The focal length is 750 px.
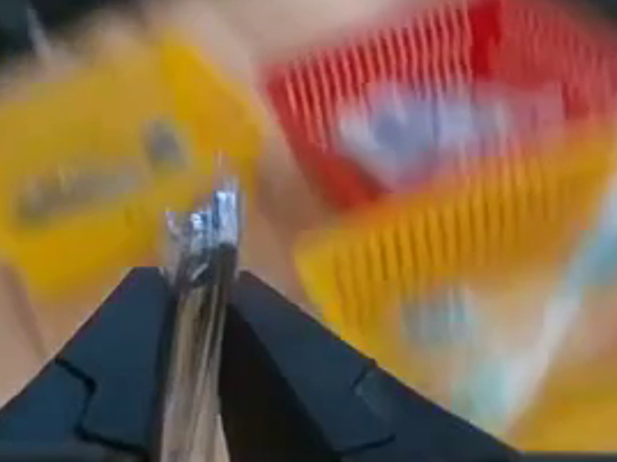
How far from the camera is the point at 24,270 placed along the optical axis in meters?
0.344

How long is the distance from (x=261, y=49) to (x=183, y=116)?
9.2 centimetres

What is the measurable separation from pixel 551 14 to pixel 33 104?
28.3cm

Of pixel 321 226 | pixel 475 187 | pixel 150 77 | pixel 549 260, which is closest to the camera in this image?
pixel 475 187

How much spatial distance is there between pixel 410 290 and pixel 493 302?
3.7 cm

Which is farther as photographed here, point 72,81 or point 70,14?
point 70,14

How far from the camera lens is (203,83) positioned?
1.372ft

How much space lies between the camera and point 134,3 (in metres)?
0.571

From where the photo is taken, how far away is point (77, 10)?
555mm

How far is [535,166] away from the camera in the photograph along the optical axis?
13.69 inches

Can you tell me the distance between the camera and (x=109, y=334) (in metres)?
0.080

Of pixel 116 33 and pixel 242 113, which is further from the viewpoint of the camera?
pixel 116 33

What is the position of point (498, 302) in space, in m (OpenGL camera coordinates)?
(0.074, -0.028, -0.333)

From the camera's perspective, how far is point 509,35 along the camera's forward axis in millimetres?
446

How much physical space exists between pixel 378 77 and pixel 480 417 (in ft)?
0.698

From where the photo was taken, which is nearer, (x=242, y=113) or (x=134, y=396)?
(x=134, y=396)

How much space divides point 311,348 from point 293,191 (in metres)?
0.342

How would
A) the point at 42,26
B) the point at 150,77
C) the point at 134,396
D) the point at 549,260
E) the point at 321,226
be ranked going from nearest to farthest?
1. the point at 134,396
2. the point at 549,260
3. the point at 321,226
4. the point at 150,77
5. the point at 42,26

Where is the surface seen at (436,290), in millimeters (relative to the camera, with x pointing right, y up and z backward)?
(53, -25, -353)

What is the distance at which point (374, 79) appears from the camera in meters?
0.436

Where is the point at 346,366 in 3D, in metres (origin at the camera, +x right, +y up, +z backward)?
(0.003, -0.013, -0.078)

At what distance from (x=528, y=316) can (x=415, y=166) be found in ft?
0.344

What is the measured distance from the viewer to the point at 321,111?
42.5 cm
